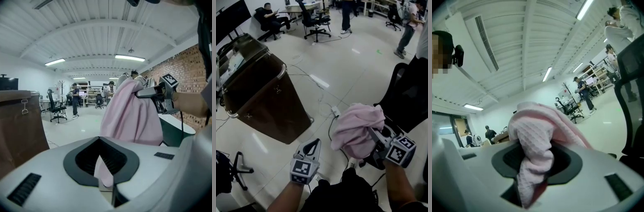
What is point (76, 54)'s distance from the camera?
2.13 meters

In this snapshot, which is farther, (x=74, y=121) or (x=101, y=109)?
(x=101, y=109)

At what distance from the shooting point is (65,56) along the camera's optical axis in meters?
2.16

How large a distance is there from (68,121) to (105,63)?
143.19 inches

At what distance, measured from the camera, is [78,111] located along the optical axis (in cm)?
340.1

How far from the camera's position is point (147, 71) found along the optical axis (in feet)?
9.14

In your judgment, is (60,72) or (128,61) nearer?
(128,61)

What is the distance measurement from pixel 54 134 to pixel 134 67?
517.7 centimetres

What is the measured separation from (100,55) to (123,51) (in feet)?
3.44

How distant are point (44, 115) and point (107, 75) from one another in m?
4.88

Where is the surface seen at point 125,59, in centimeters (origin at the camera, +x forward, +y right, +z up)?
(273.6, 106.2, 235.9)

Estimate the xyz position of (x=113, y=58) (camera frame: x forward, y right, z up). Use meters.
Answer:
(2.491, 0.381, 2.173)

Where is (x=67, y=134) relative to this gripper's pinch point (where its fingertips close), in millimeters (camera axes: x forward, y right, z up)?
(1277, -1005, -727)

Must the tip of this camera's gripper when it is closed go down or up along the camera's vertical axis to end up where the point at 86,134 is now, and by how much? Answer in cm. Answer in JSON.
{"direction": "down", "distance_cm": 73.5}

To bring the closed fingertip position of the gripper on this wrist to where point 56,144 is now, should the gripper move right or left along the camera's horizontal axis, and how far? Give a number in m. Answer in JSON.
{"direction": "left", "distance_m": 1.033}

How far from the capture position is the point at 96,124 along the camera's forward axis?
2177 millimetres

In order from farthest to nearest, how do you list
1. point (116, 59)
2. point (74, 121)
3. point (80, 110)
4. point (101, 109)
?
point (101, 109)
point (80, 110)
point (116, 59)
point (74, 121)

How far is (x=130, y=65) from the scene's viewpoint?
3.37 m

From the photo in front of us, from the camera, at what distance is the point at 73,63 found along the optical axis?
291.9 centimetres

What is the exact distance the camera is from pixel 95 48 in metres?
1.89

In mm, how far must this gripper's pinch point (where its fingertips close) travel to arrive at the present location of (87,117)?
2776

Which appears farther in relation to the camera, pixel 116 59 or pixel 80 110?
pixel 80 110

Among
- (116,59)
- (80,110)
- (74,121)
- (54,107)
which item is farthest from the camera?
(80,110)

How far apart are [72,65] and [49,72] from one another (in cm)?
159.2

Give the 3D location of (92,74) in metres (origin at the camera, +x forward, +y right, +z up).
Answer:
(4.469, -1.049, 2.488)

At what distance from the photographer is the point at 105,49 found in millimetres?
2025

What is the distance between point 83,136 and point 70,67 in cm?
438.5
